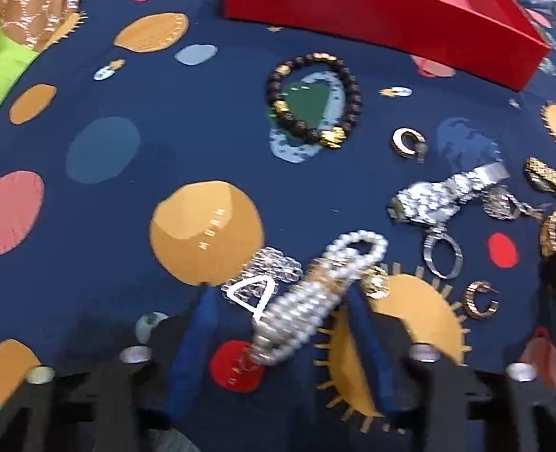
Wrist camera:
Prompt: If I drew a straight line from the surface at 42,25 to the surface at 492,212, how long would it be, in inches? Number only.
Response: 15.6

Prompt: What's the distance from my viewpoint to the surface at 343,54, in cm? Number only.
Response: 19.9

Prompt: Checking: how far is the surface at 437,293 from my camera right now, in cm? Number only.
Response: 13.6

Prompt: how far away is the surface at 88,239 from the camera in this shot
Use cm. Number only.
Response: 13.1

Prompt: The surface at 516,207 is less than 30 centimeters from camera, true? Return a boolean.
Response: true

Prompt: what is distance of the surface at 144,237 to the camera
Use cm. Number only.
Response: 13.4

